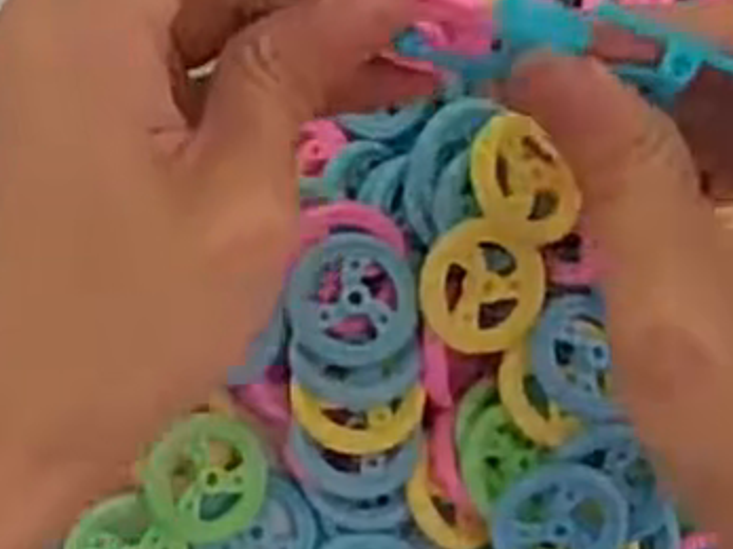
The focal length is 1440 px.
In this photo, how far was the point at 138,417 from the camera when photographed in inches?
9.54

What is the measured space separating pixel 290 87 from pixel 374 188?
80 millimetres

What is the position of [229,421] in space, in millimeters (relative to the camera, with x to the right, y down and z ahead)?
(-32, 35, 337)

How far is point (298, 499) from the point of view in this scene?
341 millimetres

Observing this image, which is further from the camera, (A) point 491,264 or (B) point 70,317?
(A) point 491,264

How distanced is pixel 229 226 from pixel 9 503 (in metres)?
0.061

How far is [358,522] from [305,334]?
0.160 ft

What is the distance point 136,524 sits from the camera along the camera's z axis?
1.086ft

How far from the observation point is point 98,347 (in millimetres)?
241

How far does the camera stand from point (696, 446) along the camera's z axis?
0.264 meters

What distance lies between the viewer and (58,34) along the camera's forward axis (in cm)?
24.1

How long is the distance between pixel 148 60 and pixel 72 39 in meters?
0.014

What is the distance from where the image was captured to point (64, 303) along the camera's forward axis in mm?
241

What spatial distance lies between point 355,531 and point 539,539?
0.043m

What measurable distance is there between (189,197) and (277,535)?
4.83 inches

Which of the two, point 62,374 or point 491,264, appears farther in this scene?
point 491,264

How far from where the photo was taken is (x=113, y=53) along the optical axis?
0.239 m

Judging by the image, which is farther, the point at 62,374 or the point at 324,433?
the point at 324,433

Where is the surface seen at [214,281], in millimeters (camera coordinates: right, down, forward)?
(-26, 1, 245)

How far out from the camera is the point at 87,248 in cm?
24.1

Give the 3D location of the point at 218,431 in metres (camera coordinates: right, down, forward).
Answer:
(-0.035, 0.037, 0.336)
